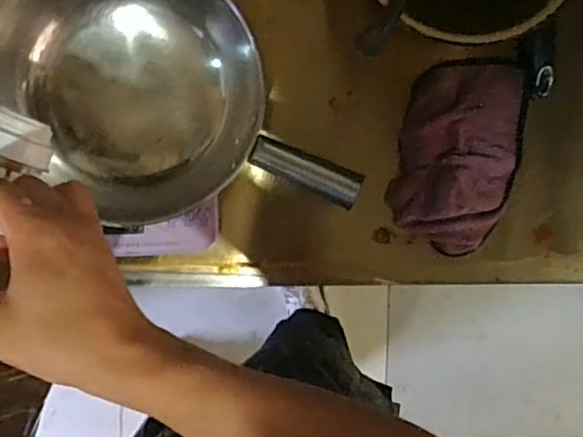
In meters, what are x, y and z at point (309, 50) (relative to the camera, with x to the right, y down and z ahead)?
(0.021, -0.185, 0.647)

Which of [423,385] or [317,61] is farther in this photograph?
[423,385]

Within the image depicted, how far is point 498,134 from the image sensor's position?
22.56 inches

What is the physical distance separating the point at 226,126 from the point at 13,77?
16.6cm

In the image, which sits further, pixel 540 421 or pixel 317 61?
pixel 540 421

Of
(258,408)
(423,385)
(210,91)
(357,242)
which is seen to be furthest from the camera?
(423,385)

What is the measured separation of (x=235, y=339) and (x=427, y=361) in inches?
18.29

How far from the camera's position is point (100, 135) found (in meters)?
0.533

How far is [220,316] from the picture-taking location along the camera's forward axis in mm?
1413

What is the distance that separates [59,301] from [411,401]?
1.256 metres

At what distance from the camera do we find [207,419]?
1.028 feet

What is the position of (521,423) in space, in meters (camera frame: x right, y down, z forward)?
(0.566, 0.504, 1.435)

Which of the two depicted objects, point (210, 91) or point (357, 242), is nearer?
point (210, 91)

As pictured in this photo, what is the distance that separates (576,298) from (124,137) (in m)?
1.217

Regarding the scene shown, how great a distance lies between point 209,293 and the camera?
140.6cm

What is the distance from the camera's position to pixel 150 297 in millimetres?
1367

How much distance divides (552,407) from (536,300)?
10.91 inches

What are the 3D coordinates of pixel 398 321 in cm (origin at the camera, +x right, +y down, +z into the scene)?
(25.8, 24.8, 141.4)

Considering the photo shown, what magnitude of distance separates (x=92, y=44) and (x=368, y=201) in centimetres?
29.3

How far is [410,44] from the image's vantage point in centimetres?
58.9

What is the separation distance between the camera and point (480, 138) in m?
0.570

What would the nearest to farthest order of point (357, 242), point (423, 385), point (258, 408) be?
point (258, 408) → point (357, 242) → point (423, 385)

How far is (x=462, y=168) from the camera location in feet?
1.825
